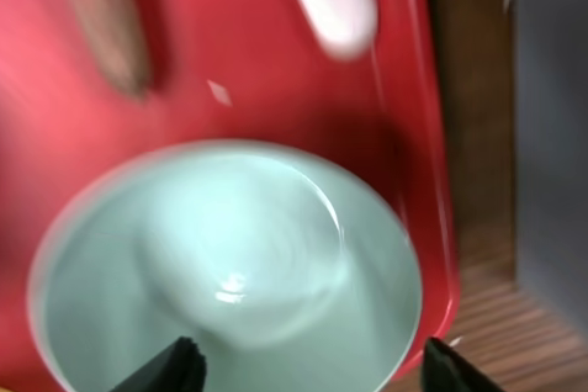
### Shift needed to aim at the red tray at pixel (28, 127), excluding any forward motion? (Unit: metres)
Approximately 0.097 m left and 0.040 m up.

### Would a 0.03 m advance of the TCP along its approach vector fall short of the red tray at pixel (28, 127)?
yes

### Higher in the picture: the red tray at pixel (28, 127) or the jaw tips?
The red tray at pixel (28, 127) is higher in the picture.

